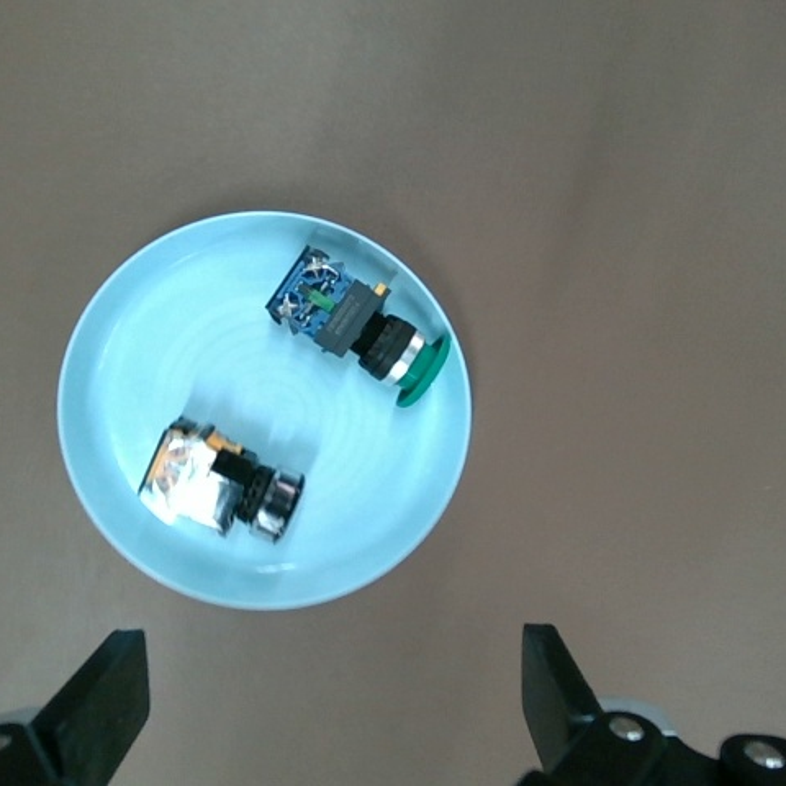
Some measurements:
From the hand's current position, the light blue plate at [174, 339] is to the left.
Only counting the approach direction, the light blue plate is forward of the fingertip plane by 133 mm.
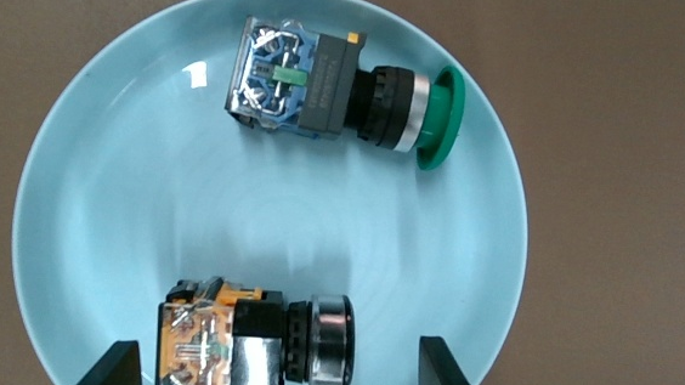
From the hand's current position, the light blue plate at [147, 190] is to the left.
Only counting the approach direction, the light blue plate is forward of the fingertip plane by 19 mm.
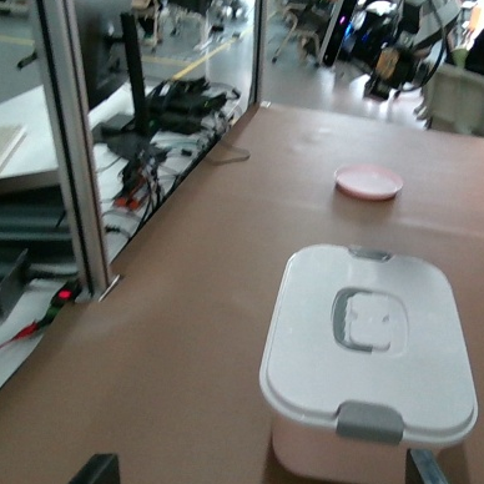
From the hand's current position, the white box at [364, 377] is to the right.
Only counting the approach direction, the white box at [364, 377] is forward of the fingertip plane by 348 mm.
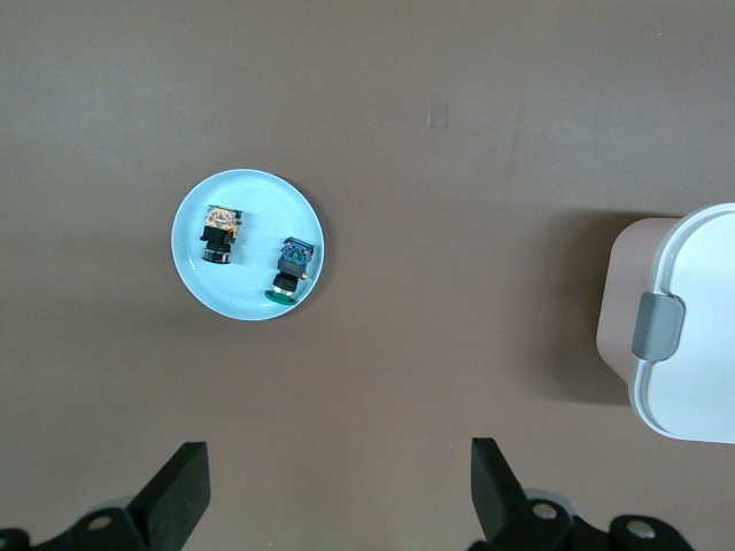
From the hand's current position, the light blue plate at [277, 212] is to the left.
Only counting the approach direction, the light blue plate is forward of the fingertip plane by 389 mm.
